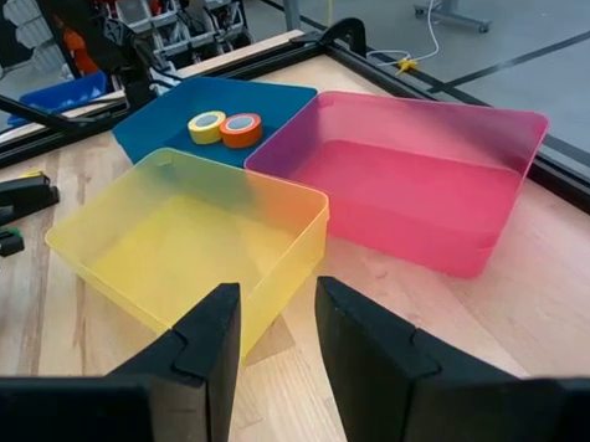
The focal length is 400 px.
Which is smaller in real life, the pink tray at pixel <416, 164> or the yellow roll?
The yellow roll.
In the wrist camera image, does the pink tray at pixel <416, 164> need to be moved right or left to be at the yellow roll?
Left.
